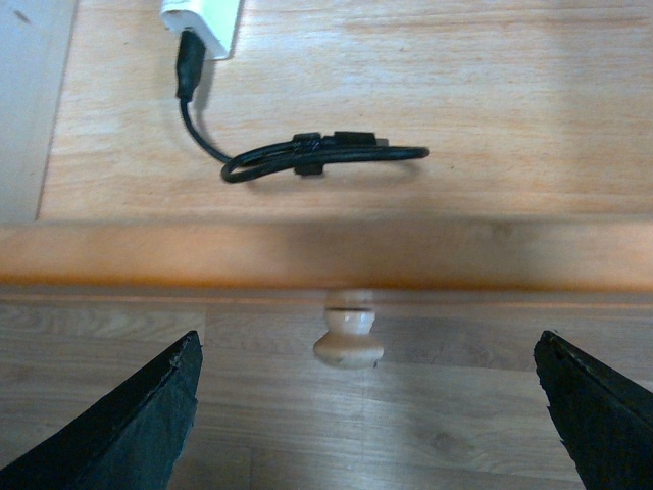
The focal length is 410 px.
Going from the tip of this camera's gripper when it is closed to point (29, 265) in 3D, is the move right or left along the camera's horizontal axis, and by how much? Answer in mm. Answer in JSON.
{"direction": "left", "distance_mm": 74}

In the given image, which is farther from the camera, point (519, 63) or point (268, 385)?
point (268, 385)

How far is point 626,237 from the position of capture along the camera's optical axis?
75 mm

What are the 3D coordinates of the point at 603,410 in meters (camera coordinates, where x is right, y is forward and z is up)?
(0.053, 0.077, -0.031)

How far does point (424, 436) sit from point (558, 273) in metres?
0.446

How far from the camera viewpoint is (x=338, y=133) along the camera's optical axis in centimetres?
19.6

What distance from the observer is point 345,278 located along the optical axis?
8.0cm

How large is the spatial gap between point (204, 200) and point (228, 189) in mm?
13

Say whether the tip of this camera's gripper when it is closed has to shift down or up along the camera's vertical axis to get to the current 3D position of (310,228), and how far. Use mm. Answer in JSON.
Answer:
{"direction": "up", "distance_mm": 27}

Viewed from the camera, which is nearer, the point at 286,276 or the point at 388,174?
the point at 286,276

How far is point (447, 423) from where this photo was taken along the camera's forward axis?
0.463m

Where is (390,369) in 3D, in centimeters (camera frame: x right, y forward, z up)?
(7.5, 48.2, -14.1)

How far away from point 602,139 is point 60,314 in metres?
0.641

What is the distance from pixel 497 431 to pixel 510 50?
1.346 ft

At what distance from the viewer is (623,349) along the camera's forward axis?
0.463 metres

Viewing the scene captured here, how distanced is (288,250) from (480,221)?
38mm

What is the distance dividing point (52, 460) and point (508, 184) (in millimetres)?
191

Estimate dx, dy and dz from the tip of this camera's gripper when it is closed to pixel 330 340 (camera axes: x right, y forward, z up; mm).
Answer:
(-7, 42, -9)

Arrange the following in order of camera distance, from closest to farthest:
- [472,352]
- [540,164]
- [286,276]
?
[286,276] → [540,164] → [472,352]

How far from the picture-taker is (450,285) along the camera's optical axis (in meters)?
0.079

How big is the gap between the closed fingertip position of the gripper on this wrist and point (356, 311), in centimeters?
4.1

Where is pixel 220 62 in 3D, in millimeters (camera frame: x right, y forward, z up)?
(-58, 220, 102)

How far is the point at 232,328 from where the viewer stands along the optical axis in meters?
0.530

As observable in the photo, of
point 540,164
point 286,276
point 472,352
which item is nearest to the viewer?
point 286,276

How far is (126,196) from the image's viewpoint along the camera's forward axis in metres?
0.213

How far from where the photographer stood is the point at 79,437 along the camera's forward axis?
2.60 inches

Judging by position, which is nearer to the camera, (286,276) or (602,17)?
(286,276)
